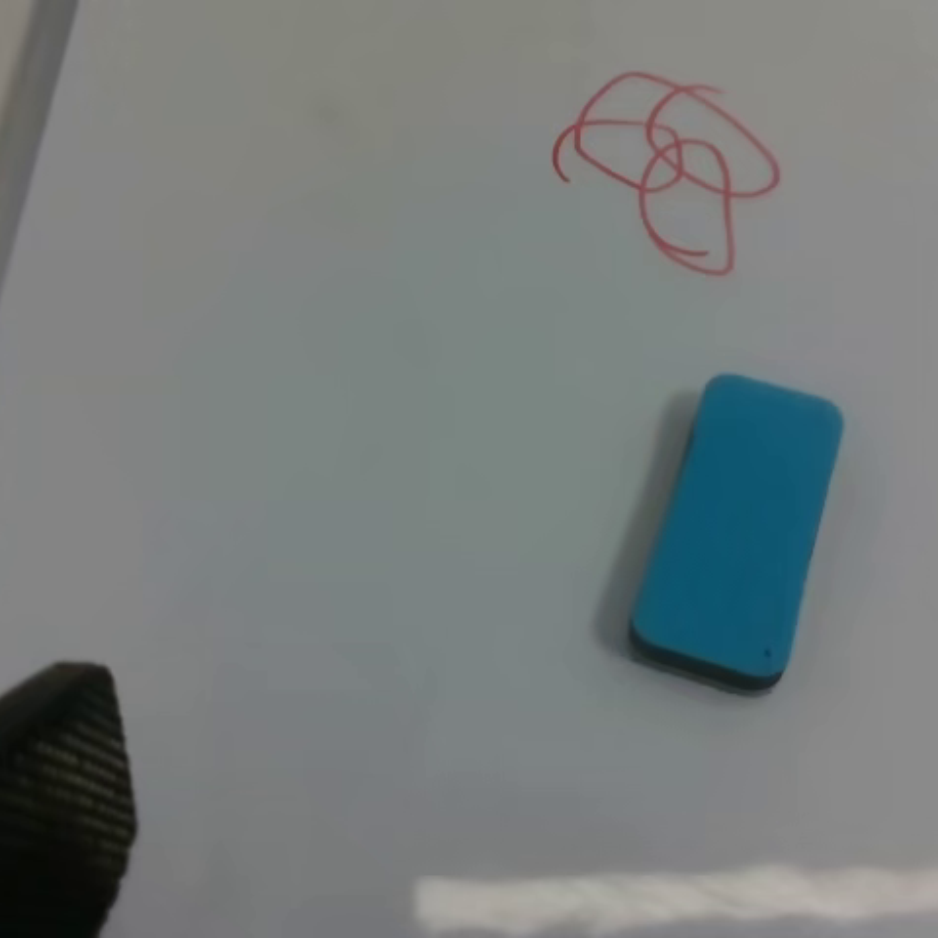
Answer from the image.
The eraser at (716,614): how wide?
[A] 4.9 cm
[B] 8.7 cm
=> [A]
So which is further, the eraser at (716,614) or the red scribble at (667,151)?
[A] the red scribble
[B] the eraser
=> [A]
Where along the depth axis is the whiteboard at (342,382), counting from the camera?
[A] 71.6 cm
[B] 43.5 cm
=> [B]
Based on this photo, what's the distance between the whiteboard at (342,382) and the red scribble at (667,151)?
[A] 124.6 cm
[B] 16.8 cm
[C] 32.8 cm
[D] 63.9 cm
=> [B]
